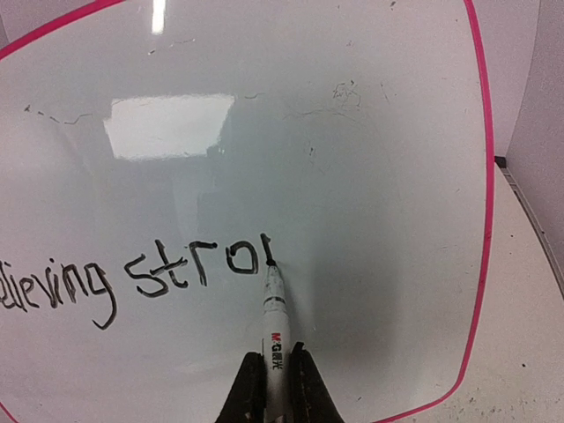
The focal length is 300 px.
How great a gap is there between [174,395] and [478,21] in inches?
23.52

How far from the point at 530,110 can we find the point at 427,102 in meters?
0.458

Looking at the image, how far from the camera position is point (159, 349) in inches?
6.26

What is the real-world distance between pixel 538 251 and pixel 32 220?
1.715 ft

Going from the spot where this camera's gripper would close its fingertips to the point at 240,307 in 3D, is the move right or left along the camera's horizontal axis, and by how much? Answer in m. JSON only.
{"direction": "left", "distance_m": 0.021}

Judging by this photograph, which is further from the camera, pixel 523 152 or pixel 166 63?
pixel 523 152

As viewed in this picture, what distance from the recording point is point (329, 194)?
5.60 inches

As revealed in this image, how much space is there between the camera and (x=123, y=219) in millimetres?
137

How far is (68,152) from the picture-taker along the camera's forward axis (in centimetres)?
12.6

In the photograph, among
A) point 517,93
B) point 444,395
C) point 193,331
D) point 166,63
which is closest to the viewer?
point 166,63

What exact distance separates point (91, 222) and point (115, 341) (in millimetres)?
75

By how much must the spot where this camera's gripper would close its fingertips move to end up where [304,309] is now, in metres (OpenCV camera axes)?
(0.014, 0.000, 0.063)

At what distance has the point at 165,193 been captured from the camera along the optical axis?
136 millimetres

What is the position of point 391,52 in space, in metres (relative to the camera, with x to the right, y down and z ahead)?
(0.057, -0.078, 0.126)

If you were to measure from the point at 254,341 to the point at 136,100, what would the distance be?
0.140 metres

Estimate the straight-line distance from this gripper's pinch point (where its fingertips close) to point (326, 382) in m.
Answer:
0.097

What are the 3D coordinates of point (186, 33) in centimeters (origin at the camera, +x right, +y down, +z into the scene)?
(-4.0, -8.1, 11.7)

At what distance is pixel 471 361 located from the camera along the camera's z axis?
22.9 centimetres

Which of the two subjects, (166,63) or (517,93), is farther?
(517,93)

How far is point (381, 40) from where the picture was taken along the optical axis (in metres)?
0.124

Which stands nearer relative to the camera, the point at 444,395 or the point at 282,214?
the point at 282,214

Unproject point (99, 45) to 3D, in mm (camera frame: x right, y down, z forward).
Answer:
(-84, -80, 114)

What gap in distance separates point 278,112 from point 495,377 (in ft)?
0.990

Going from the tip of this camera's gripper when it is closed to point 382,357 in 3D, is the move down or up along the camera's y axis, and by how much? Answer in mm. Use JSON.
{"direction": "down", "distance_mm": 39}

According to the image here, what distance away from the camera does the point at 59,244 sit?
5.42 inches

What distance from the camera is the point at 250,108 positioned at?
0.129 metres

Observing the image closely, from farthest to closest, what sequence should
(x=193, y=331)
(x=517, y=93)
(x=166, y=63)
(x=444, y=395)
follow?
1. (x=517, y=93)
2. (x=444, y=395)
3. (x=193, y=331)
4. (x=166, y=63)
